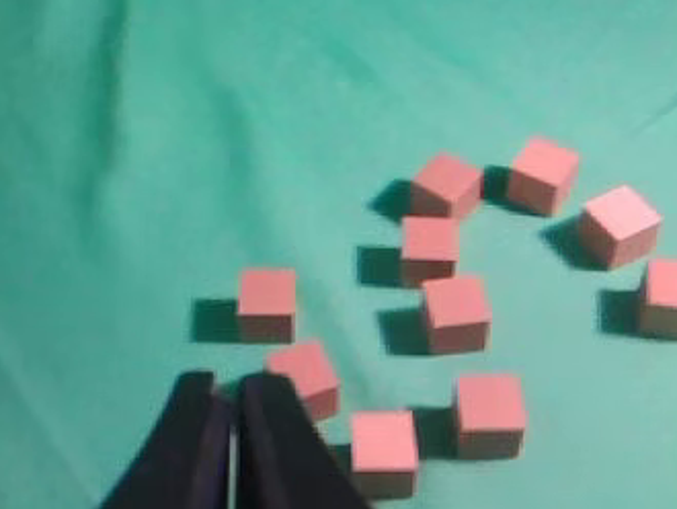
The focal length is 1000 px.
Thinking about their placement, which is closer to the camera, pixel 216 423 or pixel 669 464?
pixel 216 423

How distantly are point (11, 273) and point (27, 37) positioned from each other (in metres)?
0.238

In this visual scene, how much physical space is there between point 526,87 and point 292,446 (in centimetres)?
63.1

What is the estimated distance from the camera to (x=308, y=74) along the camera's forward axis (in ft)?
2.344

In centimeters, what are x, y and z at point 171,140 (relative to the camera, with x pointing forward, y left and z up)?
(67.2, 11.3, 7.7)

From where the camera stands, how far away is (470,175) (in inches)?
23.96

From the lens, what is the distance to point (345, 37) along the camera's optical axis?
2.432 ft

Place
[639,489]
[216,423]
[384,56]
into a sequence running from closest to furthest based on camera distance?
[216,423]
[639,489]
[384,56]

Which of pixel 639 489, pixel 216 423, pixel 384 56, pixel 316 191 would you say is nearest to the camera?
pixel 216 423

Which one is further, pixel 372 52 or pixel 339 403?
pixel 372 52

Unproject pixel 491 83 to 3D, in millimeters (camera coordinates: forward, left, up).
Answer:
(703, -106, 119)

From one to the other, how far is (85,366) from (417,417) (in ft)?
0.599

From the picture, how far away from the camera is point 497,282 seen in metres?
0.592

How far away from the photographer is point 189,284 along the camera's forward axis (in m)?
0.591

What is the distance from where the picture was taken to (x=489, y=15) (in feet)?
2.472

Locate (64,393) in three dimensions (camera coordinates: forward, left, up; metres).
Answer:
(0.549, 0.149, -0.076)

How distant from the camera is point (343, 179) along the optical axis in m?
0.645

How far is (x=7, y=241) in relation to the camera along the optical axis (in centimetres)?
61.9

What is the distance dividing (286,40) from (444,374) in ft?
1.003

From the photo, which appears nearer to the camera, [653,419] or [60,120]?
[653,419]

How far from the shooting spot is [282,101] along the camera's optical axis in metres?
0.697

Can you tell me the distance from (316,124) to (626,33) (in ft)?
0.777
